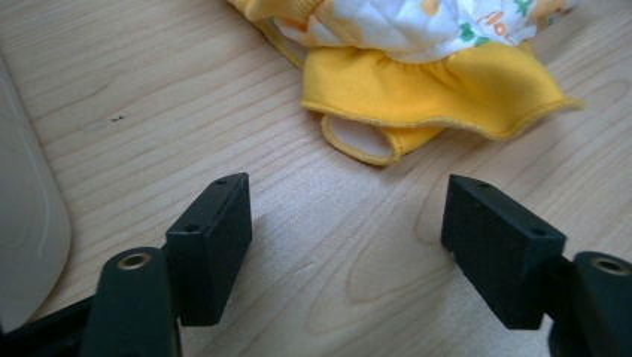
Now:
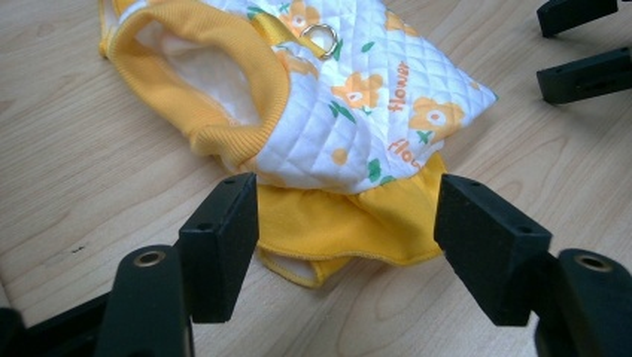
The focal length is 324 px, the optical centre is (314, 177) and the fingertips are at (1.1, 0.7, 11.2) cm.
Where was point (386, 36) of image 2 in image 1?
out of view
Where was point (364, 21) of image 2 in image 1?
out of view
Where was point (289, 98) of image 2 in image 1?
out of view
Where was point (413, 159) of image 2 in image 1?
[507, 34]
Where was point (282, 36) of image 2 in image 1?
out of view
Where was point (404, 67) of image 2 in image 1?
out of view
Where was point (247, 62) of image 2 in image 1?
out of view
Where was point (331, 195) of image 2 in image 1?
[409, 67]
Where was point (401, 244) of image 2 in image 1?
[501, 113]
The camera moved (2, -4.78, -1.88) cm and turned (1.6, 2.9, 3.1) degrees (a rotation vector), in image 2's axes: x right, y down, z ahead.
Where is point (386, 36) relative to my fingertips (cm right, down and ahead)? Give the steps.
In image 1: out of view, so can't triangulate
Estimated depth: about 18.1 cm
Right of the camera = (x - centre x) * depth / focal length = (386 - 314) * 18.1 / 324 = 4.0 cm
Down from the camera = (y - centre y) * depth / focal length = (36 - 177) * 18.1 / 324 = -7.9 cm
From the fingertips = (right, down, depth) - fingertips = (4.0, -7.9, 18.1) - (1.1, 0.7, 11.2) = (2.9, -8.6, 6.9) cm
Would the fingertips close on that exact spot? no
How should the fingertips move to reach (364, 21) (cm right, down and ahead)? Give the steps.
In image 1: out of view, so can't triangulate
Estimated depth: about 18.9 cm
Right of the camera = (x - centre x) * depth / focal length = (364 - 314) * 18.9 / 324 = 2.9 cm
Down from the camera = (y - centre y) * depth / focal length = (21 - 177) * 18.9 / 324 = -9.1 cm
From the fingertips = (right, down, depth) - fingertips = (2.9, -9.1, 18.9) - (1.1, 0.7, 11.2) = (1.8, -9.8, 7.7) cm
Would the fingertips close on that exact spot? no
